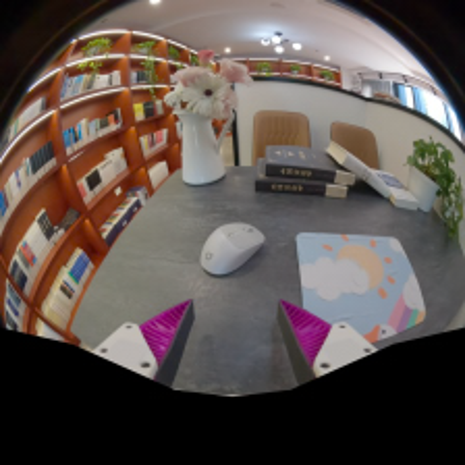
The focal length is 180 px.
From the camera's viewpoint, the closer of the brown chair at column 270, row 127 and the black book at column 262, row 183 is the black book.
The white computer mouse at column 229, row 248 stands 4.0 centimetres high.
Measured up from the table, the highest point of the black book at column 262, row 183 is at 3.1 centimetres.
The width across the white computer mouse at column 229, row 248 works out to 6.4 centimetres.
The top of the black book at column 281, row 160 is 7.1 centimetres above the table.
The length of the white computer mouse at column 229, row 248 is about 9.3 centimetres.
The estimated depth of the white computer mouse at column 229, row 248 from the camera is 25.1 centimetres.
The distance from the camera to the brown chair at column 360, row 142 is 82.0 centimetres.
